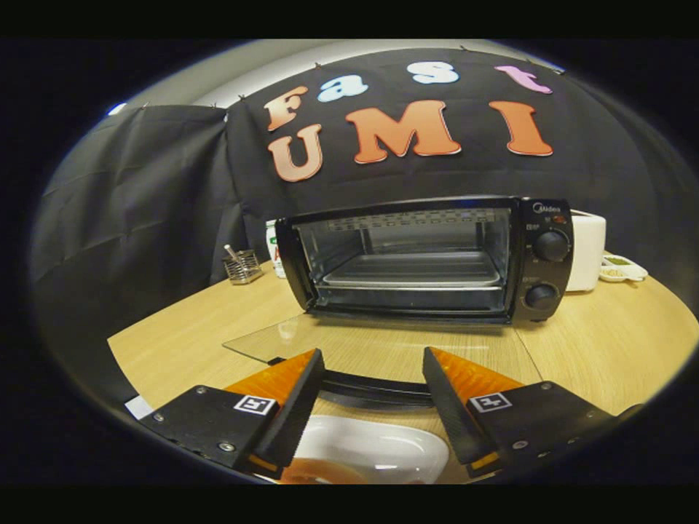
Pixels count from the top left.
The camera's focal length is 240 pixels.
Measure how far the white dish at (375, 448) and the spot at (459, 244) are from each other. [mm] Number only. Answer: 410
From where the camera stands, is the spot at (260, 170) or the white dish at (375, 448) closer? Answer: white dish at (375, 448)
The spot at (459, 244) vs the spot at (502, 309): is the first one nearer the camera? Return a boolean. Answer: False
So how far away from us is the spot at (208, 233) in this picture in mm? Number only. Answer: 1094
How far from the camera would you say the spot at (531, 341) is in mm? Number only. Answer: 206
